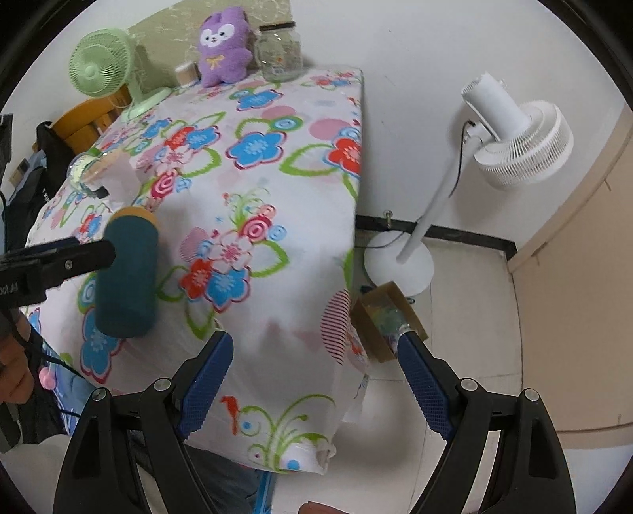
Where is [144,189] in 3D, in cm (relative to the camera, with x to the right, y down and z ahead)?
(-23.2, -11.0, 26.1)

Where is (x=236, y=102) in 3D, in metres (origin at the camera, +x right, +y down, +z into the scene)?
(-0.146, -0.312, 0.358)

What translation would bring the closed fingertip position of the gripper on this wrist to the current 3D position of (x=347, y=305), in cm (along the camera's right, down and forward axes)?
(2.5, -0.9, 5.9)

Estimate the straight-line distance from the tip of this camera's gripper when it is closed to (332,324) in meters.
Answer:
0.05

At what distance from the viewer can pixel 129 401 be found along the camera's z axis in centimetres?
5.8

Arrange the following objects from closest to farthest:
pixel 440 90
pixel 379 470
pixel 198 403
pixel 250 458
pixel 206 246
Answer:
pixel 198 403, pixel 250 458, pixel 206 246, pixel 440 90, pixel 379 470

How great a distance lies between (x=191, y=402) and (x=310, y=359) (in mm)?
107

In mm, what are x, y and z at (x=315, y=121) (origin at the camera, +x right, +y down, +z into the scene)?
(1, -211, 302)

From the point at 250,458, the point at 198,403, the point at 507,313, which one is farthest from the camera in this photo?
the point at 507,313

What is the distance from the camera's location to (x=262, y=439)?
0.456ft

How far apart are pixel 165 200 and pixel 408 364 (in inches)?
11.61

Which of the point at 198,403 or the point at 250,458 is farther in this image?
the point at 250,458

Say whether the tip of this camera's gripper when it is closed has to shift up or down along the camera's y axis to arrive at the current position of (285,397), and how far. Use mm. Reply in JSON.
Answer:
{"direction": "down", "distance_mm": 53}

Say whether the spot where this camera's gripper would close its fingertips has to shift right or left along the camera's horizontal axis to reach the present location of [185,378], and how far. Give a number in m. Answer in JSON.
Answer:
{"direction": "left", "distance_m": 0.048}

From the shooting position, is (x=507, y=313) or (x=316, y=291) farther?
(x=507, y=313)

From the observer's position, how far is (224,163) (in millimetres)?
266

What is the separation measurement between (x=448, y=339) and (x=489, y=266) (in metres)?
0.45

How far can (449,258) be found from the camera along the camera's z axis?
3.291ft

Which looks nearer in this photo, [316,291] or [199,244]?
[316,291]

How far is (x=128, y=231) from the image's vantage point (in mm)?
158

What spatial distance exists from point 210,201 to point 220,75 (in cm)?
42.5

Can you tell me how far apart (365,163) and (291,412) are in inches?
30.09

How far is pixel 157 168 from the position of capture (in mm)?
280

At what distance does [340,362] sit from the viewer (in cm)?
16.6

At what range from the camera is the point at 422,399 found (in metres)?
0.08

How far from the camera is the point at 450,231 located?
983 millimetres

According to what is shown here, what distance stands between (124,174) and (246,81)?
1.244ft
